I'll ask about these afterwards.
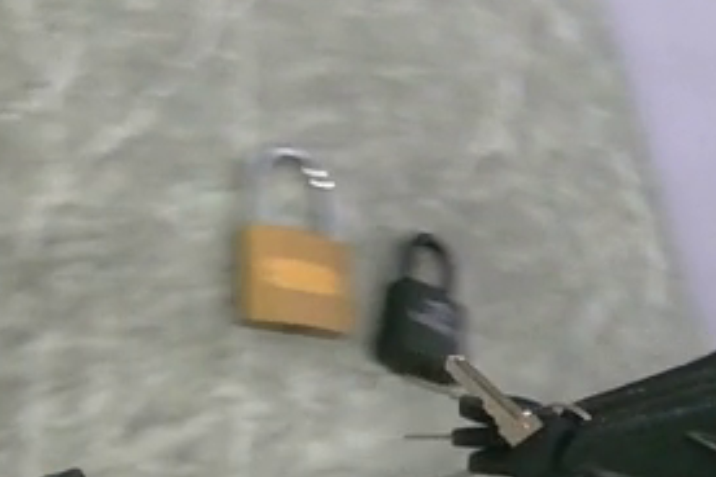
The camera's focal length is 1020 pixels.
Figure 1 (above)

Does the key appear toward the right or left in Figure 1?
right
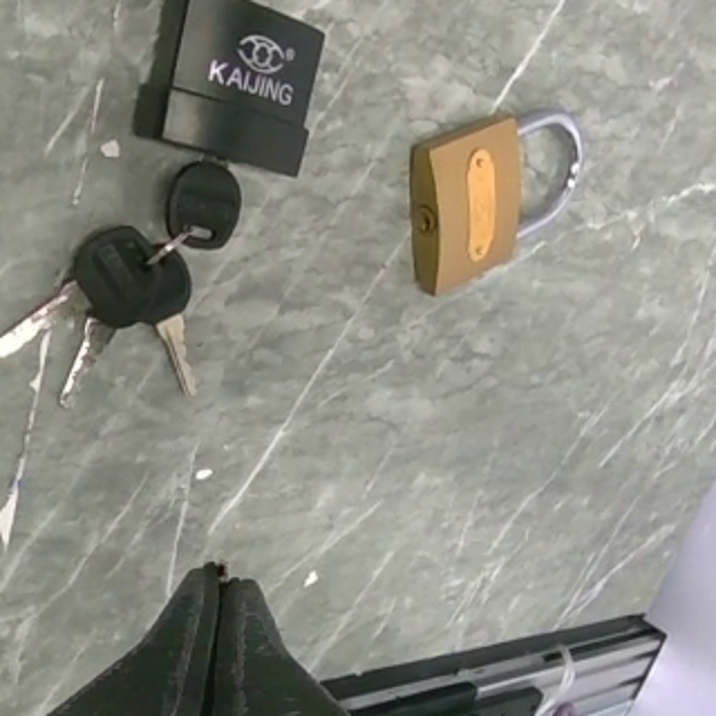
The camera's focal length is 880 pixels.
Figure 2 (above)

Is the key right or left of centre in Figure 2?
left
